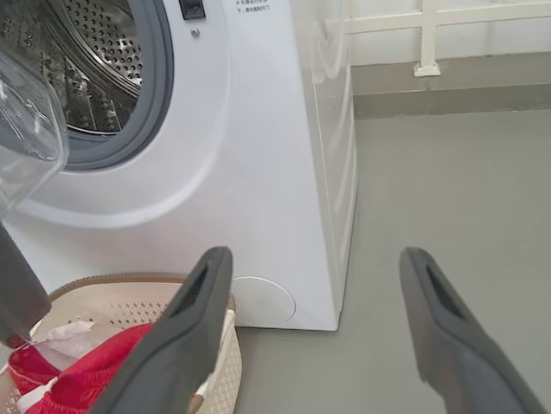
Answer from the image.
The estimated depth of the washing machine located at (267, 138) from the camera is 43.8 cm.
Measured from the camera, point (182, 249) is 56.0 cm away.
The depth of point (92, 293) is 61.5 cm.
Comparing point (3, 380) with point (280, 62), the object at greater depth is point (3, 380).
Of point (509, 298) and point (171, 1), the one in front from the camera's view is point (171, 1).
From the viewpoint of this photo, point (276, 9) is 36.5 cm away.
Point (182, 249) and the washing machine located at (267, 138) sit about 20.9 cm from each other.
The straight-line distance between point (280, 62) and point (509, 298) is 49.7 cm.
